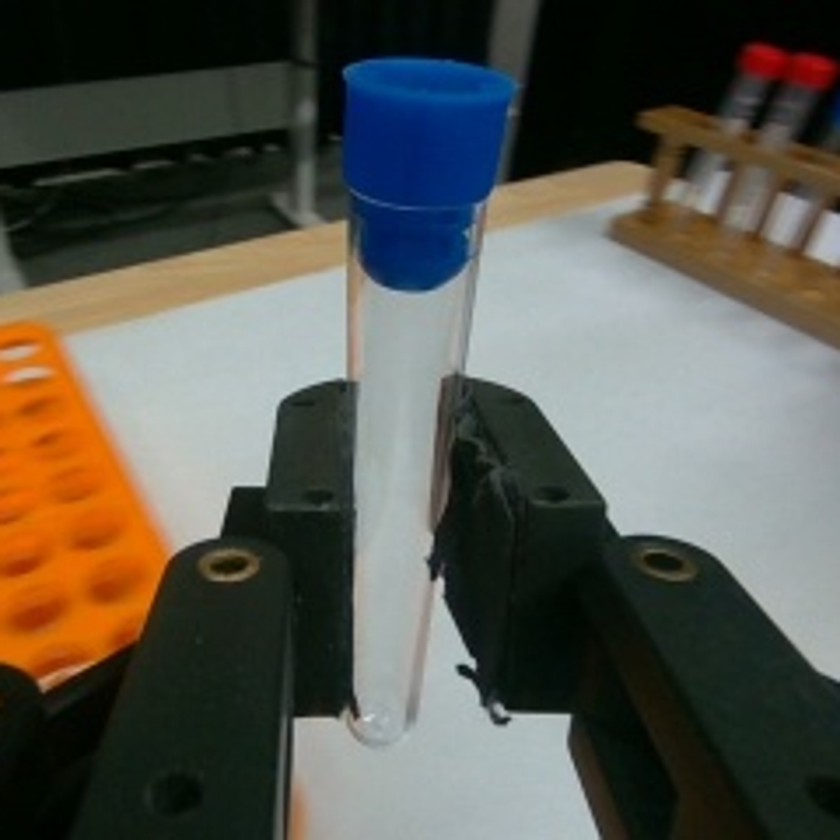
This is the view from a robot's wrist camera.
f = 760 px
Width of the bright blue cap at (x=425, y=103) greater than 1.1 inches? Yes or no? no
